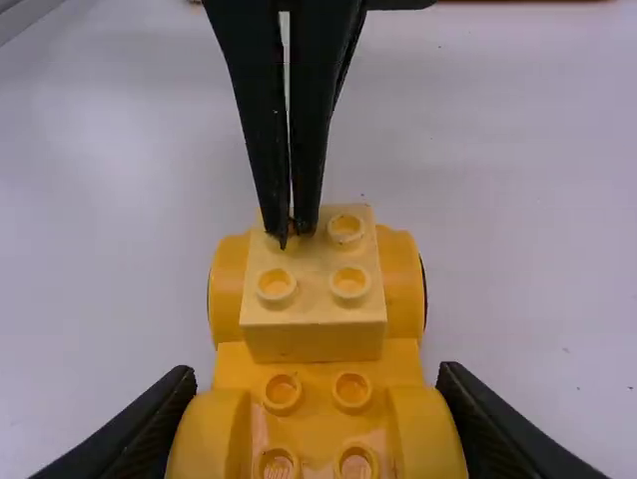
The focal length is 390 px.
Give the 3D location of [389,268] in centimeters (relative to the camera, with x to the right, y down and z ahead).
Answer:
(1.8, 0.7, 9.8)

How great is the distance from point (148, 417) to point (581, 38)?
12.39 inches

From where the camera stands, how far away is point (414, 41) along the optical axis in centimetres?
25.7

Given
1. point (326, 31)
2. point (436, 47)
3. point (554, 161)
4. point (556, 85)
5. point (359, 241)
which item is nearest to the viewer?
point (326, 31)

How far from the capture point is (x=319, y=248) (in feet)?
0.312

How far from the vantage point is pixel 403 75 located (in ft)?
0.745

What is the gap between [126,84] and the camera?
23.5cm

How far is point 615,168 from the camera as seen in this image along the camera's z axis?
0.542 ft

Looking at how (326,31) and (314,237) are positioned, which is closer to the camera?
(326,31)

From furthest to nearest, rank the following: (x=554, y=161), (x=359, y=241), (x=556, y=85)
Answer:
(x=556, y=85)
(x=554, y=161)
(x=359, y=241)

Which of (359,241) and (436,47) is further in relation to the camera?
(436,47)

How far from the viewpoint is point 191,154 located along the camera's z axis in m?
0.185

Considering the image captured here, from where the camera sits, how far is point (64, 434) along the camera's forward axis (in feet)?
0.341

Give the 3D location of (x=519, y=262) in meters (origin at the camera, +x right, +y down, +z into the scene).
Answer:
(0.070, 0.008, 0.135)

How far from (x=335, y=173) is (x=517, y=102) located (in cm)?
11.0

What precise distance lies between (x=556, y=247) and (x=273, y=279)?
107mm

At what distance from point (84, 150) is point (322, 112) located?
0.538 feet

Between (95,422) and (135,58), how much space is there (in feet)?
0.777

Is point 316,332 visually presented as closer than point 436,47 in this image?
Yes

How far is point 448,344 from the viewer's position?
11.6 cm

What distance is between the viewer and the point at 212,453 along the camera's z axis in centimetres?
6.9

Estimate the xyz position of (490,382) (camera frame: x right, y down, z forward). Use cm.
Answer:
(4.8, 4.0, 10.8)

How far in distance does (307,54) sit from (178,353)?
9.2 centimetres
